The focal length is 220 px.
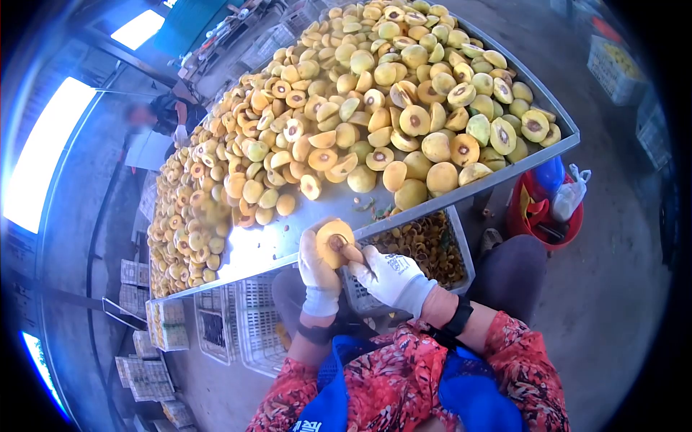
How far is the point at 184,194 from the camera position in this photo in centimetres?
88.2

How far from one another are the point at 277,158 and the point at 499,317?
0.604m

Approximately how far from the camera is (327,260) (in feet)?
1.162

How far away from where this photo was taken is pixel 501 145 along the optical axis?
0.337m

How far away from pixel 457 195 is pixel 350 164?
9.37 inches

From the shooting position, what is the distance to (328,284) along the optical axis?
334 millimetres

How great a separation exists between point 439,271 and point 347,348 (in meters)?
0.511

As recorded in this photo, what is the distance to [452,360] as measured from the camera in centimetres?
21.6

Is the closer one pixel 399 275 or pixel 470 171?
pixel 399 275

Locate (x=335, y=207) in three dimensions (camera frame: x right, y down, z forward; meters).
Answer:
(-0.009, -0.015, 0.544)

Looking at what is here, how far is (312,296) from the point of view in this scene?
1.091 feet

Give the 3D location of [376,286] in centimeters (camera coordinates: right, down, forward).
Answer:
(5.6, 10.8, 31.6)

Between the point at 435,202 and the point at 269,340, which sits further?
the point at 269,340

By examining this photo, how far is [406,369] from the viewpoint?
0.244 meters

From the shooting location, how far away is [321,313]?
330 mm

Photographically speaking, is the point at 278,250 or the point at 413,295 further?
the point at 278,250

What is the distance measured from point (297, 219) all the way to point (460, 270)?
0.557m

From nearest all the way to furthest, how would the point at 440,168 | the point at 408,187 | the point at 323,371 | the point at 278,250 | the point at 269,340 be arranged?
1. the point at 323,371
2. the point at 440,168
3. the point at 408,187
4. the point at 278,250
5. the point at 269,340

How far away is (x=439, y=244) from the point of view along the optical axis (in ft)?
2.336

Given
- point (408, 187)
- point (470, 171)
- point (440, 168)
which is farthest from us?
point (408, 187)

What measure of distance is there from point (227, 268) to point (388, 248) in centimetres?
61.0

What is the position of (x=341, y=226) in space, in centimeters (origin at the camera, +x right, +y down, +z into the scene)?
(0.4, 2.1, 36.9)

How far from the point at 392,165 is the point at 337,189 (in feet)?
0.546
